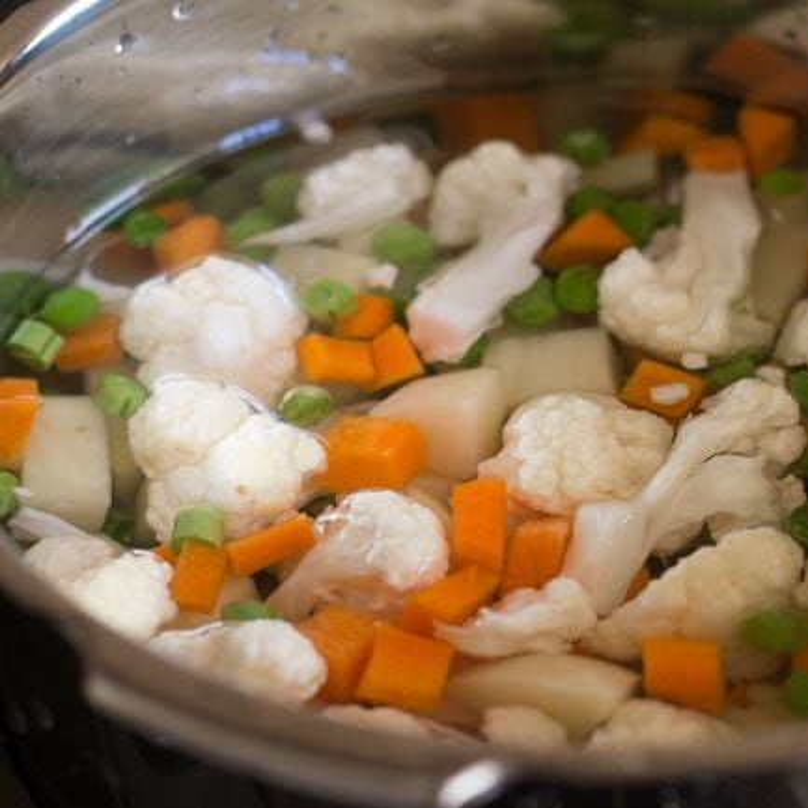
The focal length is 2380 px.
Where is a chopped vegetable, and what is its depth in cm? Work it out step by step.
Pixel: (372, 454)
Edges: (329, 458), (424, 448)
Size in the image = √((424 - 329)² + (458 - 448)²) = 96 px
Physical size ≈ 1.6 cm
Depth = focal length · physical size / size in the image = 2380 · 1.6 / 96 = 39.7 cm
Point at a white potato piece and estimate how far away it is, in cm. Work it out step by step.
Pixel: (547, 687)
Edges: (446, 685), (635, 689)
Size in the image = √((635 - 446)² + (689 - 685)²) = 189 px
Physical size ≈ 3.0 cm
Depth = focal length · physical size / size in the image = 2380 · 3.0 / 189 = 37.8 cm
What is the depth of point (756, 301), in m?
0.442
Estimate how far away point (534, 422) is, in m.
0.408
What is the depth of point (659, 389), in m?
0.423
